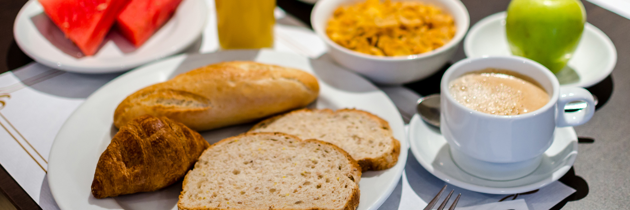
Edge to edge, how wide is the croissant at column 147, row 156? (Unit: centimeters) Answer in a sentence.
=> Edge to edge, the croissant at column 147, row 156 spans 5.3 centimeters.
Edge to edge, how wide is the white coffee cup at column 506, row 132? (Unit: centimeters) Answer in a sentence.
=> Edge to edge, the white coffee cup at column 506, row 132 spans 8.7 centimeters.
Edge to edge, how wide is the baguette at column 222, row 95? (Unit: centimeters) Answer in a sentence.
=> Edge to edge, the baguette at column 222, row 95 spans 5.4 centimeters.
